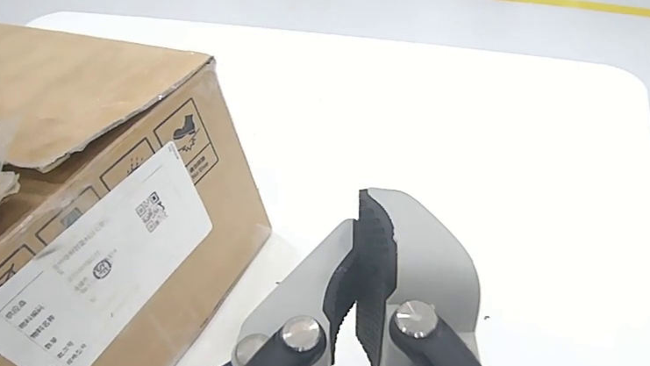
In real life, the white label at (53, 317) is about 12.7 centimeters long.
